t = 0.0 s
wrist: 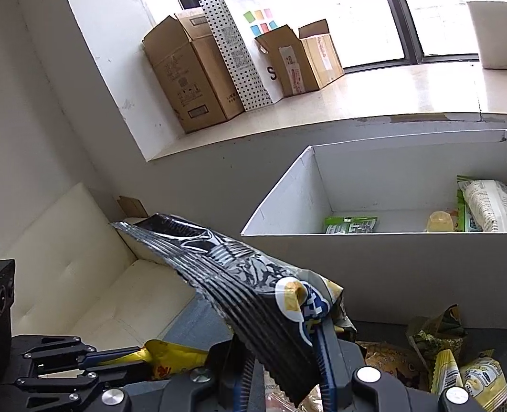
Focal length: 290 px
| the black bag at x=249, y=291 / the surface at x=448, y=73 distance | 29.1in |
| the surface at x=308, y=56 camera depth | 29.1in |
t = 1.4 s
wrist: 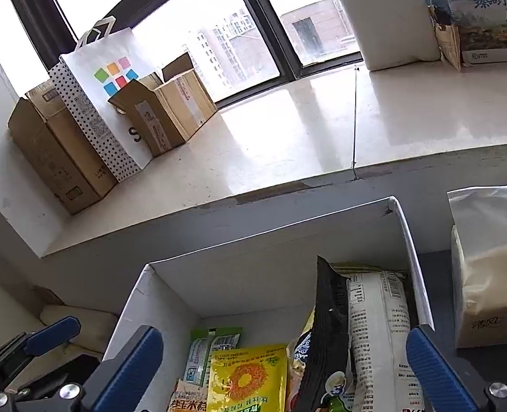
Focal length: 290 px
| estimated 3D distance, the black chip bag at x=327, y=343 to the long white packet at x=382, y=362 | 1.9in |
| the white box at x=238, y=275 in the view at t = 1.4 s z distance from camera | 12.5in |
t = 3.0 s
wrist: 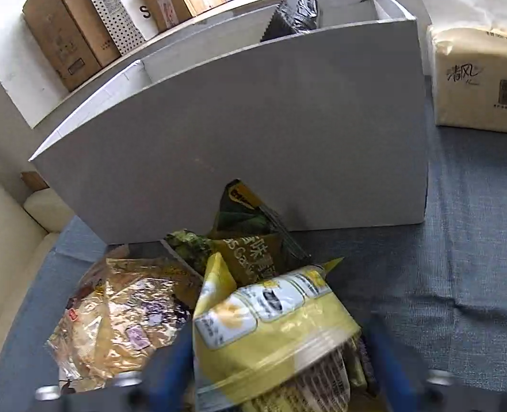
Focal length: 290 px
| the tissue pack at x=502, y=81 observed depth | 5.9in |
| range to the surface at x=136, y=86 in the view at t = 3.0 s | 13.0in |
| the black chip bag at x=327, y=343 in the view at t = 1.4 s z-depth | 6.4in |
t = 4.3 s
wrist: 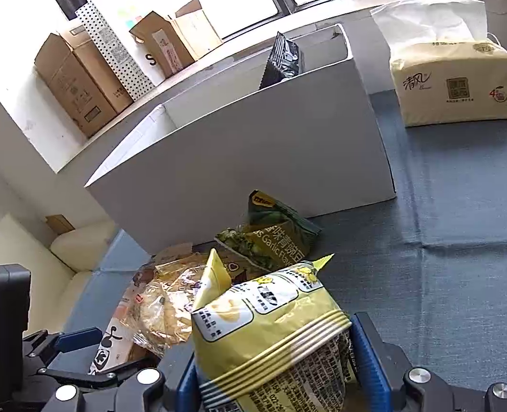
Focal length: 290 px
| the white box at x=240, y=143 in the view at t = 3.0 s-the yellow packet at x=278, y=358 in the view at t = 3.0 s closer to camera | the yellow packet |
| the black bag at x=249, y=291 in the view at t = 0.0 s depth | 3.5in |
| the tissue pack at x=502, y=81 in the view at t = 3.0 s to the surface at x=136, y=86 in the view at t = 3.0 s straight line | 15.1in |
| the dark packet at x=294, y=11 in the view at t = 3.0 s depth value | 6.7in |
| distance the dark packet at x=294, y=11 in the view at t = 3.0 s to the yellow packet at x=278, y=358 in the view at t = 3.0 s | 8.0in |
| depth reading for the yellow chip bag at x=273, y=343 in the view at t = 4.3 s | 3.1in |
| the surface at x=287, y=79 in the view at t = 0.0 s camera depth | 32.4in |
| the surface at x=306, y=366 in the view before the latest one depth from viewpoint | 3.0in |
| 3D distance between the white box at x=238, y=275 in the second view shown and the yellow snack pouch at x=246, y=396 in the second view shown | 5.1in |
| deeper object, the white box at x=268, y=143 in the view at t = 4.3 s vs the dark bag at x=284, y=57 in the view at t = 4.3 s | the dark bag |
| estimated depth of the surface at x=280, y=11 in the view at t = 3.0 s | 6.4in |
